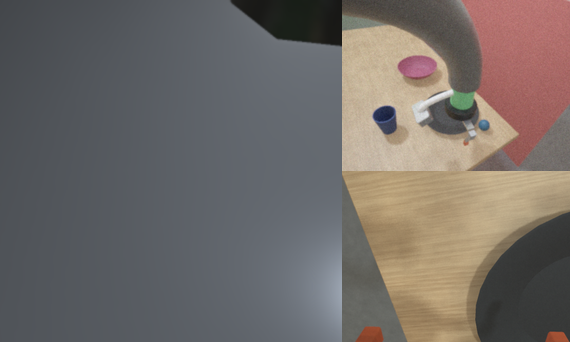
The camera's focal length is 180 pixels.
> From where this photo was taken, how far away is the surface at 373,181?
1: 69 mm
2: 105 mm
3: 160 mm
3
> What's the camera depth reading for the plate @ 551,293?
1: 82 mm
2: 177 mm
2
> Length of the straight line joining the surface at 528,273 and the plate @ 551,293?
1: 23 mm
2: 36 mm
2
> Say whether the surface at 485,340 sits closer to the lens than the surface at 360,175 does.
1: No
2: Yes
1
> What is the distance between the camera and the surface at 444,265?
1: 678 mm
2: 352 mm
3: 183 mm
3
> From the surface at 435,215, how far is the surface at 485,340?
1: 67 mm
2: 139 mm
2
